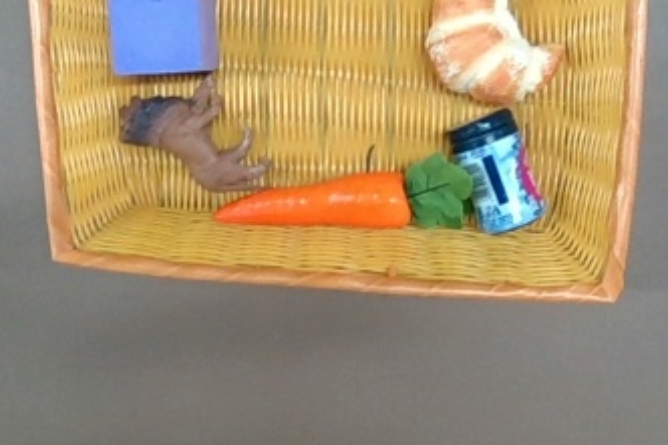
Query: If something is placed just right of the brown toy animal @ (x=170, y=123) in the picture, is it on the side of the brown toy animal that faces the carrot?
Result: Yes.
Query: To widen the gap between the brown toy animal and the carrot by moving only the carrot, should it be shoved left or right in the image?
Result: Right.
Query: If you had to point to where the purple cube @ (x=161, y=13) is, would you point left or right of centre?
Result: Left.
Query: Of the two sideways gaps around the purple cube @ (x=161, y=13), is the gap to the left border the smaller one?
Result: Yes.
